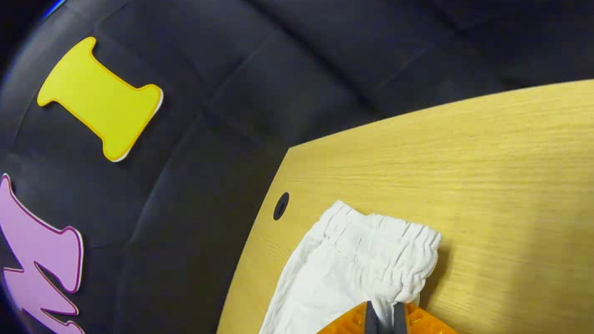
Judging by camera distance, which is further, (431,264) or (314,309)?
(314,309)

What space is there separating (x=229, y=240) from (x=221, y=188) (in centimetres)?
12.5

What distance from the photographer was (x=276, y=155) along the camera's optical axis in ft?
2.041

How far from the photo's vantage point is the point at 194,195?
0.533 metres

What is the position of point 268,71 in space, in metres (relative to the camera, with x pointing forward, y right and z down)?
(0.610, -0.081, -0.256)

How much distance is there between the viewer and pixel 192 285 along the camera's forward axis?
0.501 meters

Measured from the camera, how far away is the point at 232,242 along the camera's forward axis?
55.1 cm

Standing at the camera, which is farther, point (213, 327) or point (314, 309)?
point (213, 327)

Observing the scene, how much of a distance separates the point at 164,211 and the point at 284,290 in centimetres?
35.2

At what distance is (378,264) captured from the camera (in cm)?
15.2

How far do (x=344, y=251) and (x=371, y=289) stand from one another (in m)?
0.064

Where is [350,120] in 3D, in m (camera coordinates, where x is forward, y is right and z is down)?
(0.688, 0.135, -0.141)

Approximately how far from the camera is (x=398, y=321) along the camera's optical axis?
9.8 centimetres

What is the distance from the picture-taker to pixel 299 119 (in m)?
0.645

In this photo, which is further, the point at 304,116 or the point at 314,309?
the point at 304,116

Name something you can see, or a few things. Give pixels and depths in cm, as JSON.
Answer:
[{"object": "gathered elastic waistband", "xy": [381, 245], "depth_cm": 16.1}]

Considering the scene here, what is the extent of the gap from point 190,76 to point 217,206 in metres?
0.324

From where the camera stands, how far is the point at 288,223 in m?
0.407
